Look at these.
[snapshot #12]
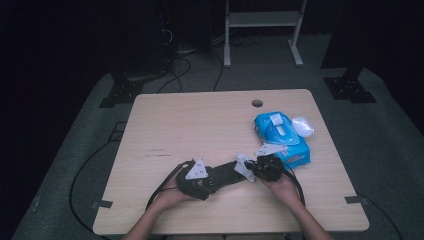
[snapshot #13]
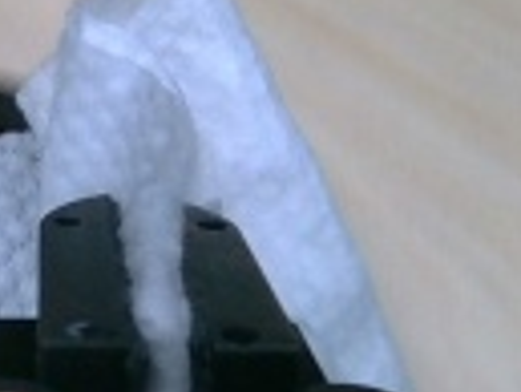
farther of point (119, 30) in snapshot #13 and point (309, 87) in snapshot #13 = Point (309, 87) in snapshot #13
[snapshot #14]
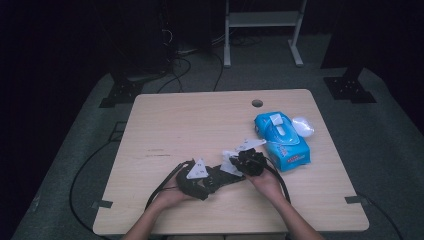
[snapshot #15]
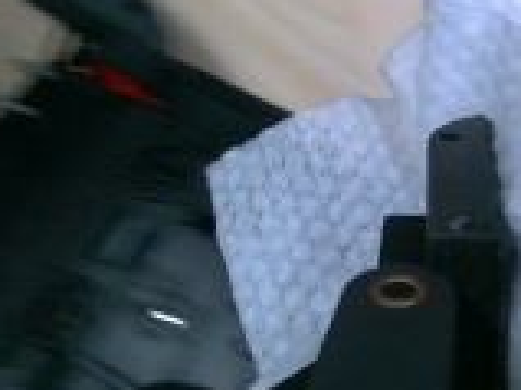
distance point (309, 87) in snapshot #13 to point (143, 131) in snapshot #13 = 87 millimeters
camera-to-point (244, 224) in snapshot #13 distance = 104 millimeters
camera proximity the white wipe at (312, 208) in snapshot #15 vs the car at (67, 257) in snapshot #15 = The white wipe
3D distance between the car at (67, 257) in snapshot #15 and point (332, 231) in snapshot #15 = 52 millimeters
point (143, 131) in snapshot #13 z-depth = 98 millimeters
